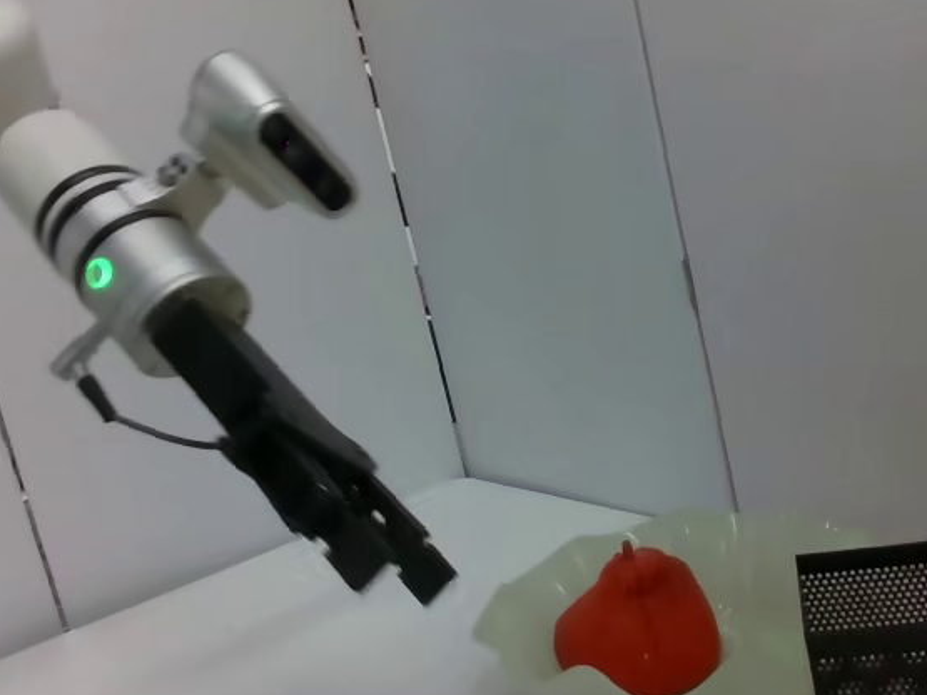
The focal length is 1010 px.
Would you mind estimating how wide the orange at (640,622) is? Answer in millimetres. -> 79 mm.
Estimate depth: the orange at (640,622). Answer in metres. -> 0.532 m.
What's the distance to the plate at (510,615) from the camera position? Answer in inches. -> 22.3 in.
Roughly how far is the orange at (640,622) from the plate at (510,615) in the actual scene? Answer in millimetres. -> 77 mm.
